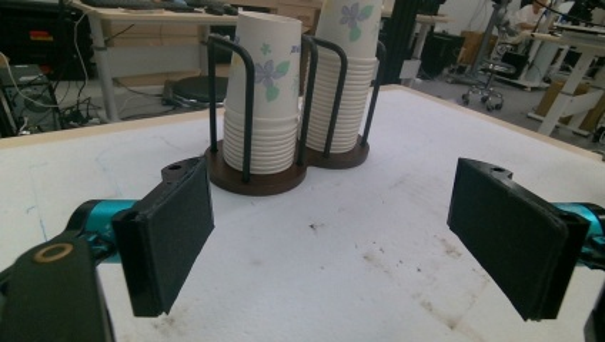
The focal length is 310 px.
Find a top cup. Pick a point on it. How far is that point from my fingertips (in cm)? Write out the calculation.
Where the fingertips would meet: at (329, 191), depth ≈ 11.4 cm
Top cup: at (350, 17), depth ≈ 28.9 cm
Ahead = object depth - fingertip depth = 28.9 - 11.4 = 17.5 cm
Right of the fingertips ≈ 3.5 cm
Down from the fingertips ≈ -15.1 cm
Total distance = sqrt(ahead^2 + right^2 + down^2) = sqrt(17.5^2 + 3.5^2 + (-15.1)^2) = 23.4 cm
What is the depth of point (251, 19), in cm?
23.7
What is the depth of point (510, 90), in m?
3.852
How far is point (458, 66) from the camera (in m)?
4.083
